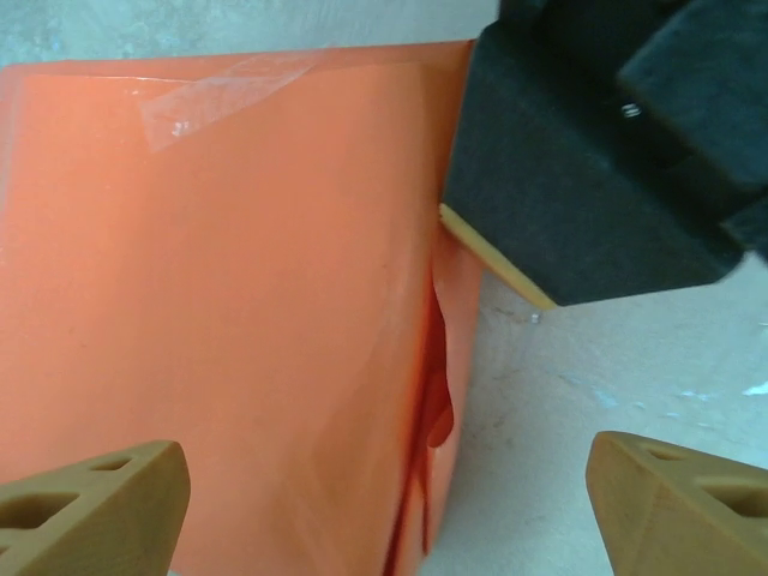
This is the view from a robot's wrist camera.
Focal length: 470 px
offset from gripper axis to the orange paper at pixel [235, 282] = Left 3.9 cm, up 1.8 cm
fingers to the orange paper forward along the gripper's axis = 4.2 cm
